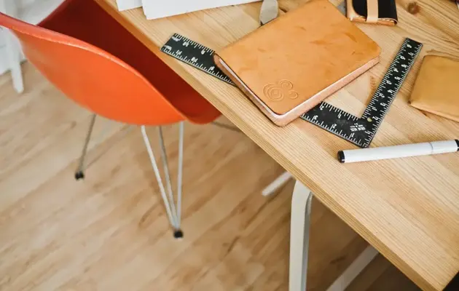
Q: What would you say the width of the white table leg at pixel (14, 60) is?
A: 0.04 m.
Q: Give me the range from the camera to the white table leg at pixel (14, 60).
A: 2.32 m.
